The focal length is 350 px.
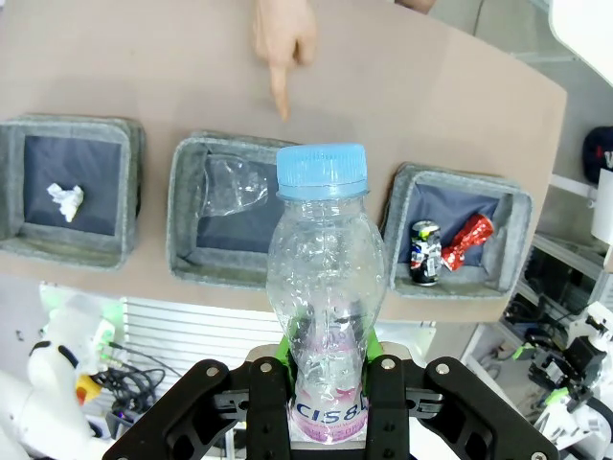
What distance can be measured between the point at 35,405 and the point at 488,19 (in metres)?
2.217

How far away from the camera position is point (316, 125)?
0.547m

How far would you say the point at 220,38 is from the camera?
0.471 m

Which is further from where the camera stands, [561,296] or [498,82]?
[561,296]

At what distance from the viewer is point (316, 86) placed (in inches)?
20.67

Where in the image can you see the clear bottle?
(325, 287)

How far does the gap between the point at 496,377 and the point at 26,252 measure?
9.249 feet

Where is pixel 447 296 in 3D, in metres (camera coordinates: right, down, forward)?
(0.256, 0.115, 0.608)

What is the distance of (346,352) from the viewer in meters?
0.107

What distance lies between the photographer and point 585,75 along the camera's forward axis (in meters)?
1.613

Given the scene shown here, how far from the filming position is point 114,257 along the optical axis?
515 millimetres

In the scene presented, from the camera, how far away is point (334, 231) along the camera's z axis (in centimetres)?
10.4

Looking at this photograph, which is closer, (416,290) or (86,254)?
(86,254)

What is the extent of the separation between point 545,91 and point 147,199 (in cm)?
83.6

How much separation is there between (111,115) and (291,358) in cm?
53.3

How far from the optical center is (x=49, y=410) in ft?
1.297

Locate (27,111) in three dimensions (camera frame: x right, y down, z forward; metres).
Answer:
(-0.496, -0.216, 0.433)

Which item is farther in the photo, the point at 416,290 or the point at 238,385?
the point at 416,290
